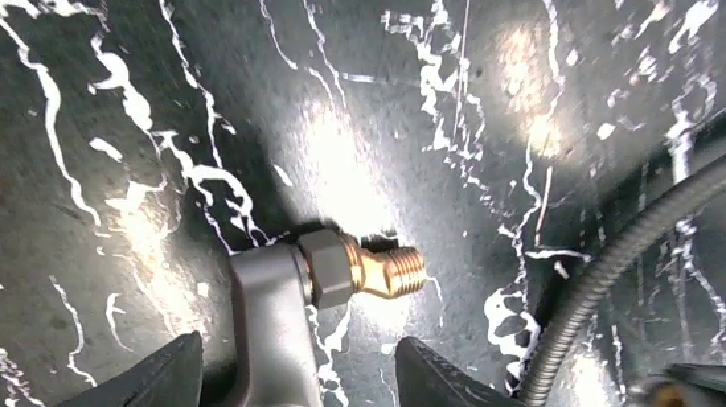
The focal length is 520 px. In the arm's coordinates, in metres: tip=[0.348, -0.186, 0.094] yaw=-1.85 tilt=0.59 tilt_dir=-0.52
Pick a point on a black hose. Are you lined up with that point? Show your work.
Black hose: at (701, 186)
Spot straight below the gripper: (280, 293)
Offset right in the image ≈ 0.177 m
Offset up in the image ≈ 0.038 m
Image right, in the arm's axes = (cos(yaw), sin(yaw)) = (cos(-1.85), sin(-1.85)) = (-0.276, -0.961)
Image up, in the arm's axes = (-sin(yaw), cos(yaw)) = (0.961, -0.276)
Move = offset right × image right + offset up × image up = 0.177 × (-0.276, -0.961) + 0.038 × (0.961, -0.276) = (-0.012, -0.181) m
Goal = tip + move = (0.348, -0.186) + (-0.012, -0.181) = (0.336, -0.367) m
Length of the move = √((-0.012)² + (-0.181)²) = 0.181 m
Lined up (within 0.02 m)? 0.181 ≥ 0.02, so no
